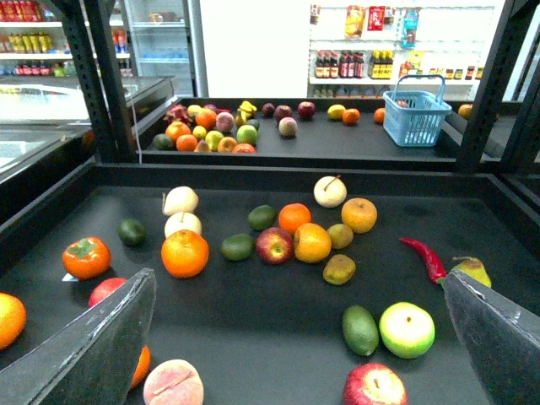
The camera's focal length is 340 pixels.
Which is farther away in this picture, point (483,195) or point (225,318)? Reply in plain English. Ranking point (483,195) and point (225,318) by depth, the farther comes out as point (483,195).
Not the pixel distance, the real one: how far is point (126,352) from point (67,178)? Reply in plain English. Point (126,352) and point (67,178) sit about 1.044 metres from each other.
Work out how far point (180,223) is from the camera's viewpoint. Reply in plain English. From the viewpoint of this photo, point (180,223) is 0.766 metres away.
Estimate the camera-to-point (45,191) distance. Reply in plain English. Along the camera's viewing axis, point (45,191) is 0.944 metres out.
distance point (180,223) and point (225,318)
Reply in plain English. Measured point to point, point (180,223) and point (225,318) are 0.253 metres apart.
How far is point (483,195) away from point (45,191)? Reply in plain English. Point (483,195) and point (45,191) are 1.242 metres apart.
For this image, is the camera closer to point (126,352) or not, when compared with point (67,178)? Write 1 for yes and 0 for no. 1
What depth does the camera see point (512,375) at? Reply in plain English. Point (512,375) lies at roughly 0.076 metres from the camera.
